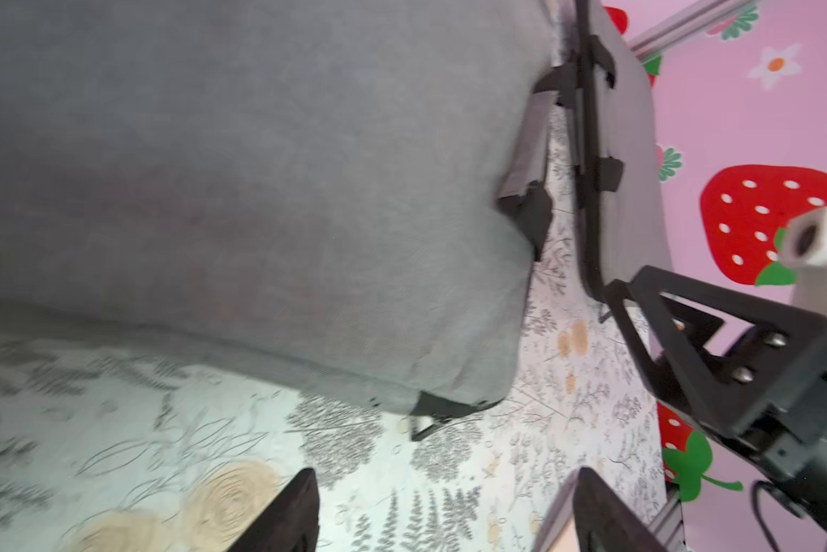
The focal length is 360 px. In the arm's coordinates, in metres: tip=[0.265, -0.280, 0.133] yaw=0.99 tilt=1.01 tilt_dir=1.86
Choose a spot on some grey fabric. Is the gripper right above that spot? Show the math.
Grey fabric: pixel (235, 118)
Going straight down, the gripper lands at: (278, 429)
Error right in the image ≈ -0.044 m
Error up in the image ≈ 0.121 m
Image right, in the arm's axes = (cos(yaw), sin(yaw)) = (cos(0.99), sin(0.99)) = (0.549, 0.836)
Image up, in the arm's axes = (-sin(yaw), cos(yaw)) = (-0.836, 0.549)
Move = error right * image right + error up * image up = -0.044 * (0.549, 0.836) + 0.121 * (-0.836, 0.549) = (-0.125, 0.030) m
Target = tip + move = (0.265, -0.280) + (-0.125, 0.030) = (0.140, -0.250) m
Length of the move = sqrt((-0.125)^2 + 0.030^2) = 0.129 m
Lined up (within 0.02 m)? 0.129 >= 0.02, so no
